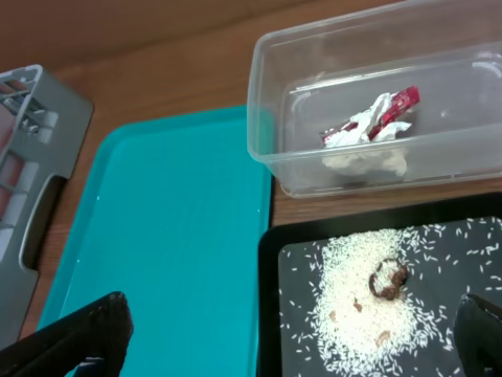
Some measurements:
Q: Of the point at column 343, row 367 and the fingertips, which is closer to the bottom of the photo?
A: the point at column 343, row 367
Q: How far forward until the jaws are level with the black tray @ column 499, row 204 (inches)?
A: 9.2
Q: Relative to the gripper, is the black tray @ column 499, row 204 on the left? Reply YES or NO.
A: NO
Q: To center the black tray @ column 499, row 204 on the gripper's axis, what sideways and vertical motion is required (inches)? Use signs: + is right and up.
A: (8.3, -3.4)
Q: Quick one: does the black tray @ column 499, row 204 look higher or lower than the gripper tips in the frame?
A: higher
